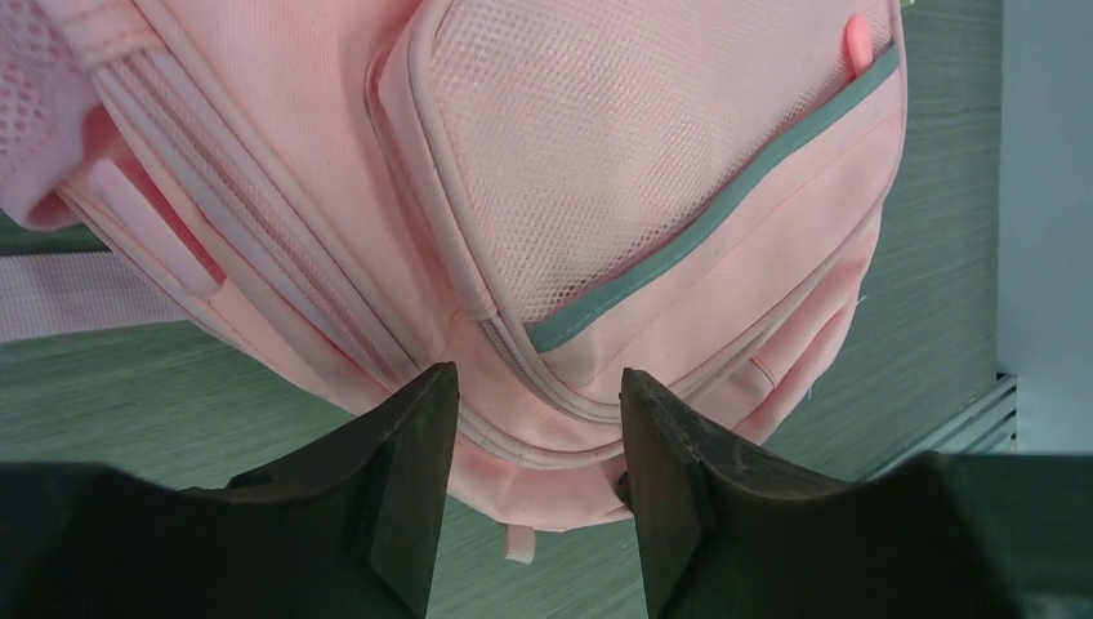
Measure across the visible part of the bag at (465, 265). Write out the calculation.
True span ≈ 27.8 cm
Edge pixels: (133, 265), (866, 265)
Apparent span = 866 − 133 = 733 px
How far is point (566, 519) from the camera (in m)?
0.203
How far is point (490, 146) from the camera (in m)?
0.133
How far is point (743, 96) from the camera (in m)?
0.181
